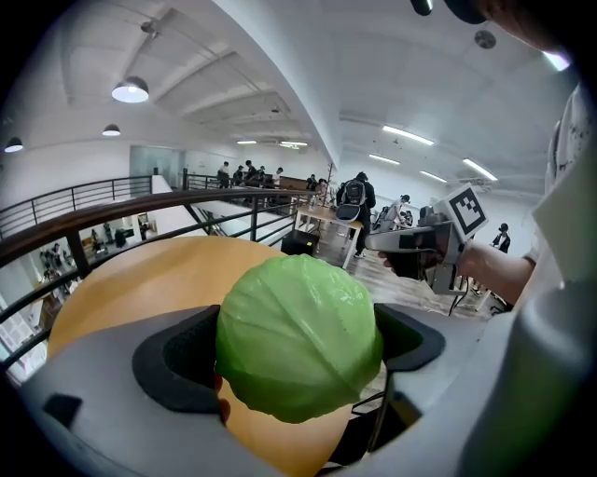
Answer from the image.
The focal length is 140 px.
Which lies at a shorter distance from the camera: point (274, 154) or point (385, 151)? Answer: point (385, 151)
Of point (184, 201) and point (195, 287), is the latter farther from the camera? Reply YES or NO. Answer: NO
Estimate depth: point (270, 143). Measure in cm. Leave out the unit. Answer: 648.9
What depth does the camera see point (182, 252) at, in cm? Leave out the unit. Answer: 53.4
How far does point (182, 252) sit from point (385, 151), in cm? Leave out the unit. Answer: 747.1
Is the gap between the camera and point (201, 193) smaller than 160 cm? Reply YES or NO. Answer: YES
